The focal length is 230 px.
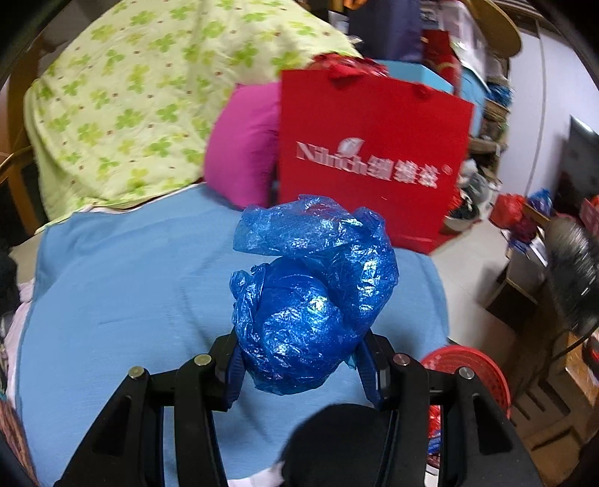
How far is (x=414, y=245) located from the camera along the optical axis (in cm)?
42.9

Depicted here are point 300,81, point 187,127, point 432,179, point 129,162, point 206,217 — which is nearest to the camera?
point 300,81

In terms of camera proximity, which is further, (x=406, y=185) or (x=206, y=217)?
(x=206, y=217)

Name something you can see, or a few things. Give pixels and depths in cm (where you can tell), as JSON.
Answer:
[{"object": "red basket", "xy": [472, 363]}, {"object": "clover-print quilt", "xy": [131, 97], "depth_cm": 59.8}, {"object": "red paper bag", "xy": [371, 157], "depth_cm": 32.8}, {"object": "pink pillow", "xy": [243, 150], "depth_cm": 48.2}, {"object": "crumpled blue plastic bag", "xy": [311, 292], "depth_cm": 8.8}]

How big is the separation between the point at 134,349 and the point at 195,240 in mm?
265

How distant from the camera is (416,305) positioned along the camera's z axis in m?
0.34

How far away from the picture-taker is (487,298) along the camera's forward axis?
83.5 cm

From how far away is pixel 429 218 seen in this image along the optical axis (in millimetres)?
380

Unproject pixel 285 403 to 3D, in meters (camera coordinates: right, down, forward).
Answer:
(-0.016, 0.169, 0.226)

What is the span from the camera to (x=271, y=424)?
20.5 centimetres

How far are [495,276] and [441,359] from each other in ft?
3.45

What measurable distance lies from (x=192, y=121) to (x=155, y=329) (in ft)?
2.89

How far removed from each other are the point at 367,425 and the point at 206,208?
23.69 inches

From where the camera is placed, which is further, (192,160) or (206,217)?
(192,160)

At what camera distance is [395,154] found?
312mm

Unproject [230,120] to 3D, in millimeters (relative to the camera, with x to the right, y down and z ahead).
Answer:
(-188, -371, 528)

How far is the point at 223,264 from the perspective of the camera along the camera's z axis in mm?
398

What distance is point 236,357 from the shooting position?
0.08 metres
